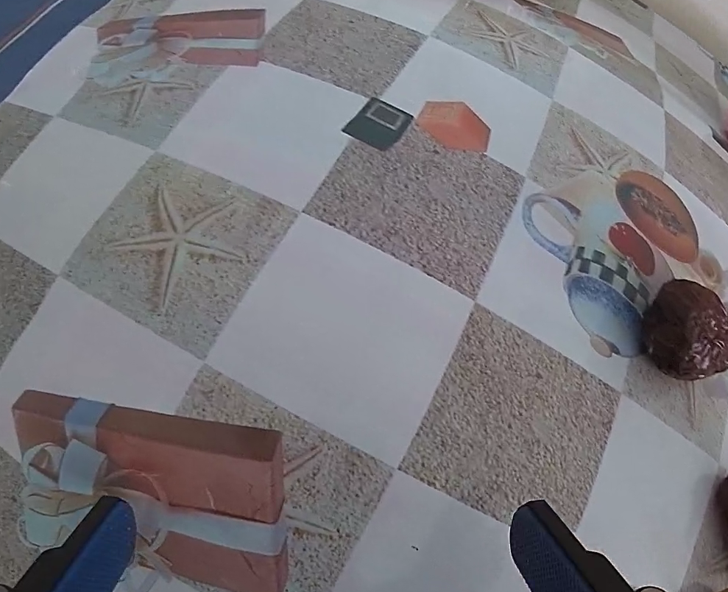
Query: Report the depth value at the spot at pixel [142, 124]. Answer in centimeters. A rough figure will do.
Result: 16cm.
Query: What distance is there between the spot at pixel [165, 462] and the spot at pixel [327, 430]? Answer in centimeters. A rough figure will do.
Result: 5cm.
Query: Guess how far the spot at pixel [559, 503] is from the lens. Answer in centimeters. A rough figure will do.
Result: 13cm.
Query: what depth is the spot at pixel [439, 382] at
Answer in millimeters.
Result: 136mm.
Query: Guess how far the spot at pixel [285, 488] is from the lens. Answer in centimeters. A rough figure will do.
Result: 12cm.
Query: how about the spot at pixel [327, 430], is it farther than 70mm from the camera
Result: Yes.
